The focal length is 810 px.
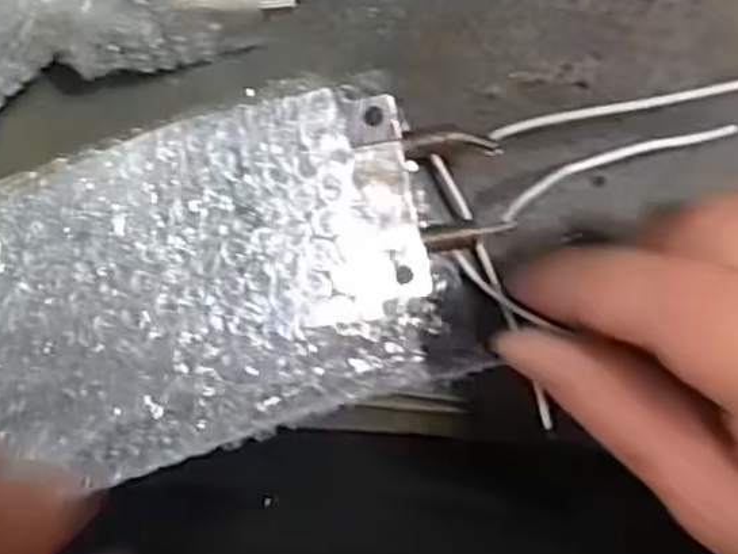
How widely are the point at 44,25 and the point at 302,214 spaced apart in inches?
3.56

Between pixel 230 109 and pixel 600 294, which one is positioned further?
pixel 230 109

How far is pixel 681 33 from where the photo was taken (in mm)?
258

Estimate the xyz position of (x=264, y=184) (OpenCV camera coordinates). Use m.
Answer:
(-0.029, -0.026, 0.223)

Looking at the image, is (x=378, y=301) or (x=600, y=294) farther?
(x=378, y=301)

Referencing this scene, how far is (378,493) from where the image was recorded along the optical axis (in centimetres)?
30.4

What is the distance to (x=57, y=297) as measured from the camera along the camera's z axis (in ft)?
0.702

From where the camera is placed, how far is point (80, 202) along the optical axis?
21.5 centimetres

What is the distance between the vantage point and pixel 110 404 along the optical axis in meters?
0.213

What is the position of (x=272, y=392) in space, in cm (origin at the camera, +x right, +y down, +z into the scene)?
(-2.7, 3.0, 22.0)

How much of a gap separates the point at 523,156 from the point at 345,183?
62mm

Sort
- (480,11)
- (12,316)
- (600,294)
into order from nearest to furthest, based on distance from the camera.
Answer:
(600,294) < (12,316) < (480,11)

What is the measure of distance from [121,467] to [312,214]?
0.277 ft

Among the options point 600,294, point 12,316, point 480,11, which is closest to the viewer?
point 600,294

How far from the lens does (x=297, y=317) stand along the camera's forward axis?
8.82 inches

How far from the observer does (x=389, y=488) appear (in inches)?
12.04

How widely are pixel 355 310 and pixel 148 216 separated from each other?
0.063 metres

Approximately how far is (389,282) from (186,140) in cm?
6.9

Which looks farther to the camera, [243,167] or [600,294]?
[243,167]

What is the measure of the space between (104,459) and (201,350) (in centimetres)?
3.8

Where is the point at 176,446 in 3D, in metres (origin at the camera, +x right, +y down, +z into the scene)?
(-0.051, 0.044, 0.213)

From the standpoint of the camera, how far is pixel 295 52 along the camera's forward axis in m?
0.253

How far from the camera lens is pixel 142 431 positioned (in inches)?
8.40
